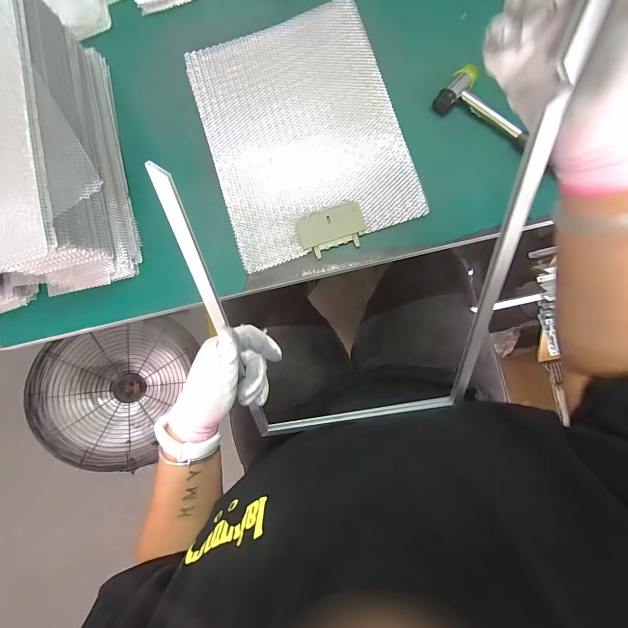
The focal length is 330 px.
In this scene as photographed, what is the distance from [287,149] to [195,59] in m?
0.189

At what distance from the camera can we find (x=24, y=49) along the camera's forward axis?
34.0 centimetres

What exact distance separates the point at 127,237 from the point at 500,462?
0.490 m

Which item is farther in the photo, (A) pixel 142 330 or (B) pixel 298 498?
(A) pixel 142 330

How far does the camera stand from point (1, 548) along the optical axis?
4.589 ft

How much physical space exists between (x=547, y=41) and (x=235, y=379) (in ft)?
1.113

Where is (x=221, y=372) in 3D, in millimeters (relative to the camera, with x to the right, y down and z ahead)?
(-90, 56, 309)

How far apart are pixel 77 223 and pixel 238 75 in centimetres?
30.0

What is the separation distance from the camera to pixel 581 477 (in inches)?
8.95

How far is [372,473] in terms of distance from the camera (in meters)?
0.271

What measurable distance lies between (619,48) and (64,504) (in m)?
2.189

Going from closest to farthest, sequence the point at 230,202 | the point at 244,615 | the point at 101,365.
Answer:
the point at 244,615
the point at 230,202
the point at 101,365

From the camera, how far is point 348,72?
0.444 metres

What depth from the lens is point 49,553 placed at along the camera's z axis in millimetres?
1472

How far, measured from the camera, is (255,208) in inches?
17.22

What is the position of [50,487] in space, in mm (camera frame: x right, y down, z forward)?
(-1258, 825, 1514)

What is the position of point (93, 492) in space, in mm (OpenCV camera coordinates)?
(-1110, 894, 1604)

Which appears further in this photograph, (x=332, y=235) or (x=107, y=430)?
(x=107, y=430)

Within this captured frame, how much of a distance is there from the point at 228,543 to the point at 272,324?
1.200ft

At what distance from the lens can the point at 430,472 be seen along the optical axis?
0.265 metres

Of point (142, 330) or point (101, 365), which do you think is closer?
point (101, 365)

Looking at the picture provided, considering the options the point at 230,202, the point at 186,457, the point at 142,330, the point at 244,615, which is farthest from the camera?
the point at 142,330

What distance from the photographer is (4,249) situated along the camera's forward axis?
342 millimetres
